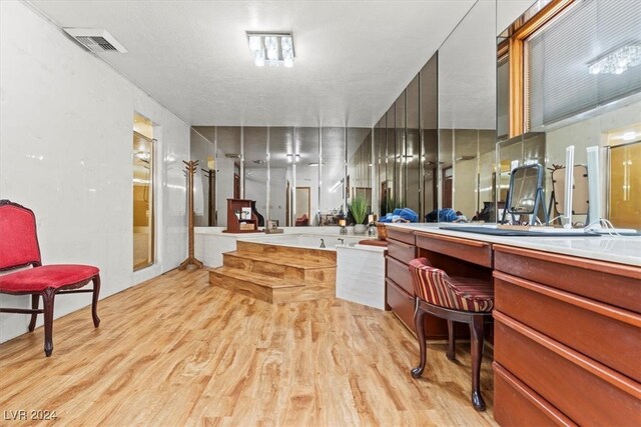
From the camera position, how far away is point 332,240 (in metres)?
6.38

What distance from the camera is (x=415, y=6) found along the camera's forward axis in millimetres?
2680

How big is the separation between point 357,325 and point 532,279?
1.84m

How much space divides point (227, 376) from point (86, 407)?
2.26 feet

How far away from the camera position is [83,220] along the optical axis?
3.32 metres

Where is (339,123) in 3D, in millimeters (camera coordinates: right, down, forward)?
(361, -1758, 6301)

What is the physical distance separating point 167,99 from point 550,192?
5018 mm

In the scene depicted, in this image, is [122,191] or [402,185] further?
[402,185]

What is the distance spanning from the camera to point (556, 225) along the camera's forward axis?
200cm

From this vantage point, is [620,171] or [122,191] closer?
[620,171]

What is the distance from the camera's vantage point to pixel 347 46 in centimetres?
333

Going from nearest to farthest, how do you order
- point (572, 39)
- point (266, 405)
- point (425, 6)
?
point (266, 405)
point (572, 39)
point (425, 6)

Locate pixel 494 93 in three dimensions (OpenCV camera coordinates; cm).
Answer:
(145, -100, 269)

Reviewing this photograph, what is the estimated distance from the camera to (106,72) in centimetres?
374

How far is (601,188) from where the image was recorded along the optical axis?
173cm

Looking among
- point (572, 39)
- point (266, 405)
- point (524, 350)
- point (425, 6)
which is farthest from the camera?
point (425, 6)

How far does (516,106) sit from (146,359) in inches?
127

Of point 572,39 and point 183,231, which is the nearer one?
point 572,39

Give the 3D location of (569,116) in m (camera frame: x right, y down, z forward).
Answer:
(1.58, -0.61, 2.04)

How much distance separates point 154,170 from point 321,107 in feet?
9.32

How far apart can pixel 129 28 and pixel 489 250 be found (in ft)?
11.6

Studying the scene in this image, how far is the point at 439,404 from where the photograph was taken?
164 cm

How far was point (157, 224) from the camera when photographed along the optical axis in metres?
5.12
